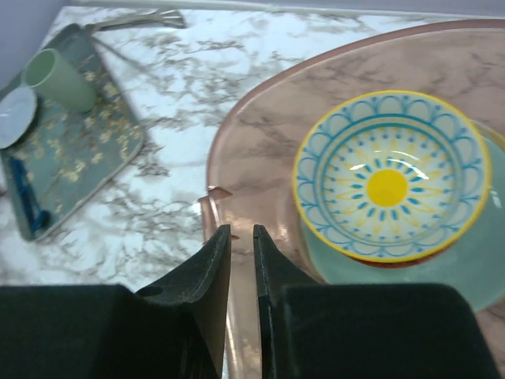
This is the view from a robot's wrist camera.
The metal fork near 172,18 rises 20 millimeters from the table.
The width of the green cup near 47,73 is 70 millimeters.
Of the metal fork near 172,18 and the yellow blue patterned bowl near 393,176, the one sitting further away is the metal fork.
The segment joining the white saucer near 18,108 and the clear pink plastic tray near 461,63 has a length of 849 millimeters.
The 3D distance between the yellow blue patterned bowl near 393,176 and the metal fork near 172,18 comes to 547 millimeters.
